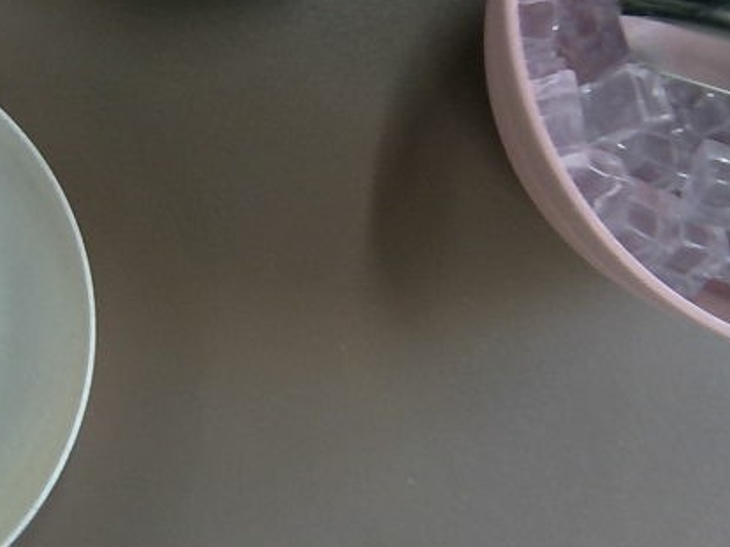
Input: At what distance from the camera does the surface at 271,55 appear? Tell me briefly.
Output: In camera coordinates, the surface at 271,55 has a depth of 0.306 meters.
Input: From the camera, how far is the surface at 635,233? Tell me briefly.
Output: The surface at 635,233 lies at roughly 0.287 meters from the camera.
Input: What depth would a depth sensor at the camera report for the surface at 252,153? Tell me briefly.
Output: Measured from the camera, the surface at 252,153 is 0.304 meters away.
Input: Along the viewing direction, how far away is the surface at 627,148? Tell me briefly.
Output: Along the camera's viewing axis, the surface at 627,148 is 0.279 meters out.
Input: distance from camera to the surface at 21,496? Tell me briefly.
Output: The distance between the lens and the surface at 21,496 is 0.266 meters.
